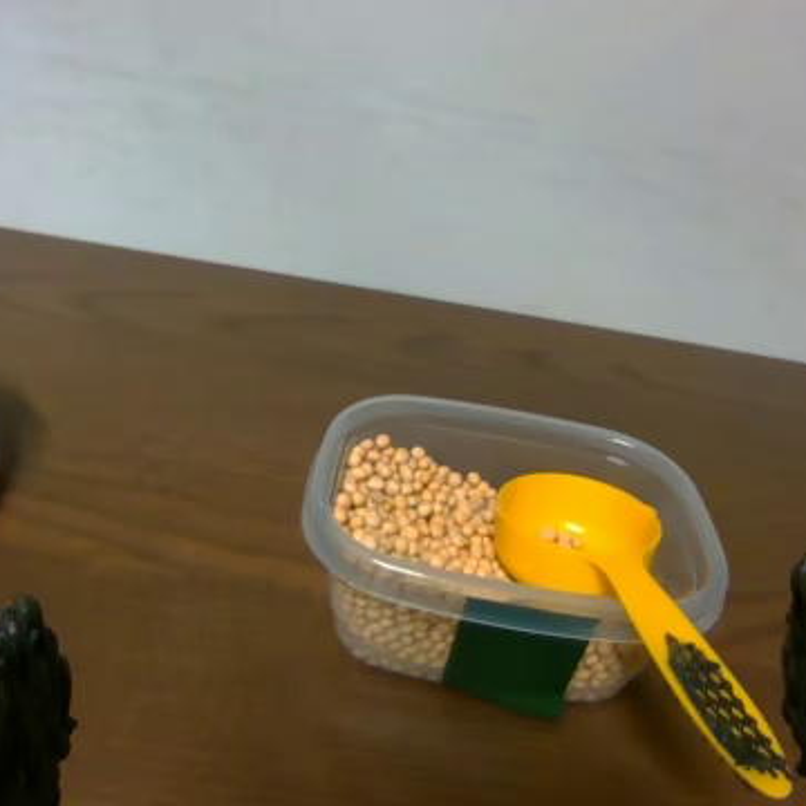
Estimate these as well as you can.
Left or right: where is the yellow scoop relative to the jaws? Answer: right
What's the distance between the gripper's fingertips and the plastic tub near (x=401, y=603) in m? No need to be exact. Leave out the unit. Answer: 0.15
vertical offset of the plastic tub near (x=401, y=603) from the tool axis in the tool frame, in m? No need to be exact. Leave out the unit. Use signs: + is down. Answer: 0.09
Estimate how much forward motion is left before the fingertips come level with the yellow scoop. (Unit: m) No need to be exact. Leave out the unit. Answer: 0.14
